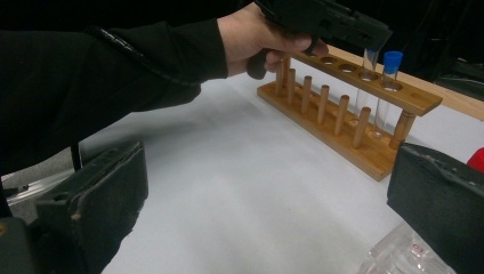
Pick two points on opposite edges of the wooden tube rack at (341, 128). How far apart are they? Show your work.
Actual span: about 18.5 cm
Edges: (291, 55), (405, 137)
Span in the image = sqrt((405 - 291)^2 + (137 - 55)^2) = 140 px
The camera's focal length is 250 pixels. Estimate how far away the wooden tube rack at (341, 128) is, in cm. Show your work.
Distance = focal length * actual span / span in the image = 250 * 18.5 / 140 = 33.0 cm
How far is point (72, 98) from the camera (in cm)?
24.9
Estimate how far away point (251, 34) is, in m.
0.270
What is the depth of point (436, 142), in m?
0.324
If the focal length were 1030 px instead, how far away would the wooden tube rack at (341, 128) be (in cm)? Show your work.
Distance = focal length * actual span / span in the image = 1030 * 18.5 / 140 = 136.1 cm
